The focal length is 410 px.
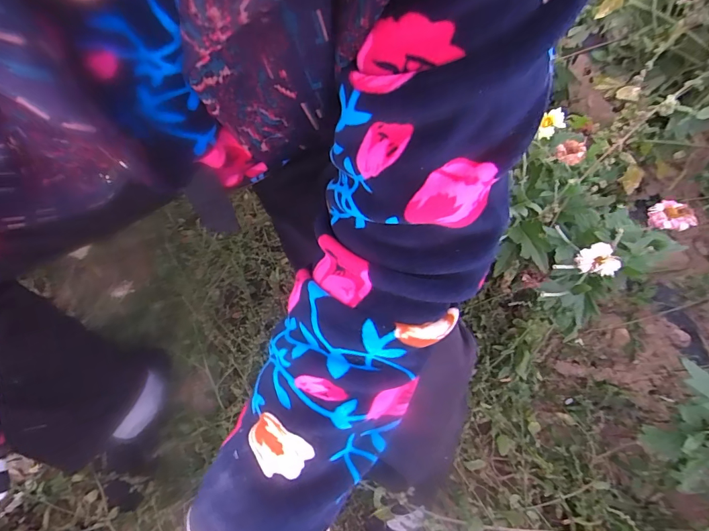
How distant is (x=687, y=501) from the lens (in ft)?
1.75

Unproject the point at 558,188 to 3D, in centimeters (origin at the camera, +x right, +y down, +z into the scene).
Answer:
(18.4, -7.1, 39.7)

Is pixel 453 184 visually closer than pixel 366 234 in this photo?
Yes

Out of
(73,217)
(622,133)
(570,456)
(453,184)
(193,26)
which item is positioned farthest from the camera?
(570,456)

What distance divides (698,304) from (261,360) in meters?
0.66

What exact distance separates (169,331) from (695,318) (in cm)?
79.5

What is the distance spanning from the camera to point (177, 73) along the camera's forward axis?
14.7 centimetres

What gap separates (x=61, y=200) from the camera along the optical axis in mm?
322

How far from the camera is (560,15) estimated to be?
14.2 cm

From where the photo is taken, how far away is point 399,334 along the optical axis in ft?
0.64

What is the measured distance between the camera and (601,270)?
38.8 centimetres

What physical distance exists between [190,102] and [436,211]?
4.40 inches

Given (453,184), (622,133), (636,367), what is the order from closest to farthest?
(453,184) → (622,133) → (636,367)

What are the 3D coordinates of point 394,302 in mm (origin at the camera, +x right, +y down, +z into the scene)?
(18, 18, 197)

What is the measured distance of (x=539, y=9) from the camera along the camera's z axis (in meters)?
0.14

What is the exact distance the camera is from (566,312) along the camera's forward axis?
558 millimetres

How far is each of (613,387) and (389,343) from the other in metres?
0.54

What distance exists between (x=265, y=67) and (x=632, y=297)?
0.68m

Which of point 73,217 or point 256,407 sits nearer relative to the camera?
point 256,407

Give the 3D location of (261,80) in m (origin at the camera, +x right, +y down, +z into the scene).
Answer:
(-0.041, -0.080, 0.173)

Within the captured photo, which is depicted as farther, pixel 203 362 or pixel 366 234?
pixel 203 362

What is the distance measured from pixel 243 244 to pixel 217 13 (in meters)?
0.57

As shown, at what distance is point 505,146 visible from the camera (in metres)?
0.17
